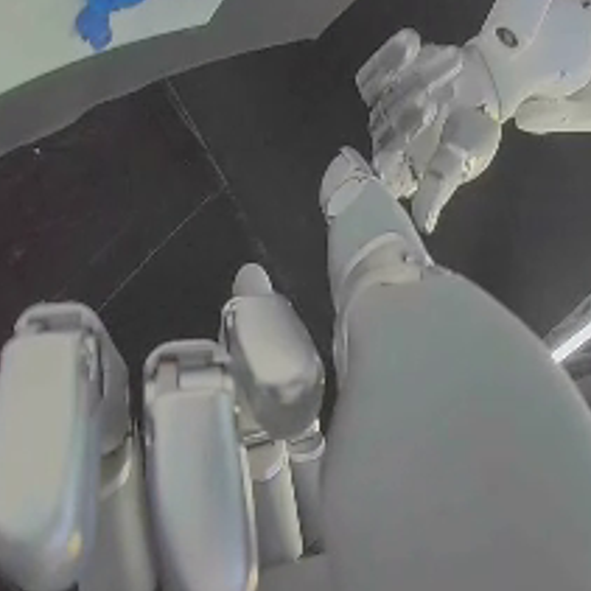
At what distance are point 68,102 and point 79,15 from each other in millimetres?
95

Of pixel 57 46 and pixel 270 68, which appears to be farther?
pixel 270 68

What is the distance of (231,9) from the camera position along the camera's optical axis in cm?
37.6

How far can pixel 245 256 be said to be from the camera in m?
0.975

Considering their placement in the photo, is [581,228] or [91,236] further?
[581,228]

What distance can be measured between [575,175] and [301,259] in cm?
85.6

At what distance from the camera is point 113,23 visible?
24.8 cm

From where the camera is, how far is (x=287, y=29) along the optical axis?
564mm

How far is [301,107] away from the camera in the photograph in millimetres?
882

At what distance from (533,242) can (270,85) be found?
854mm

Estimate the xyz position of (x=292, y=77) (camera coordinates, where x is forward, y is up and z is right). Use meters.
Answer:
(0.853, 0.415, -0.018)

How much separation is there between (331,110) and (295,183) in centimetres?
17.3

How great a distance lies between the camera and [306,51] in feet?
2.706

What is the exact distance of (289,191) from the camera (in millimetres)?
965

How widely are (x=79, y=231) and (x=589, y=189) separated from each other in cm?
136.6

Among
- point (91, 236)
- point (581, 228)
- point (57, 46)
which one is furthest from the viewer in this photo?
point (581, 228)

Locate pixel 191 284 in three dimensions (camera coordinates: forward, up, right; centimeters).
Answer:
(87.1, 2.2, -24.1)

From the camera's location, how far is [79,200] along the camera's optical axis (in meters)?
0.708

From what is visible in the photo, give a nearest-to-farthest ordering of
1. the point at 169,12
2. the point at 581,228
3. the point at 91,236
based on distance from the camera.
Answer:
1. the point at 169,12
2. the point at 91,236
3. the point at 581,228

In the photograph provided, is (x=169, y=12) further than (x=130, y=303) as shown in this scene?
No

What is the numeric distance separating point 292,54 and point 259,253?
41.0 centimetres

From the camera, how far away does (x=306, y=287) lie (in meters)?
1.056

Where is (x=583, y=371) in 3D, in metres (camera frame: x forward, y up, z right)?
(2.592, -0.503, 2.463)
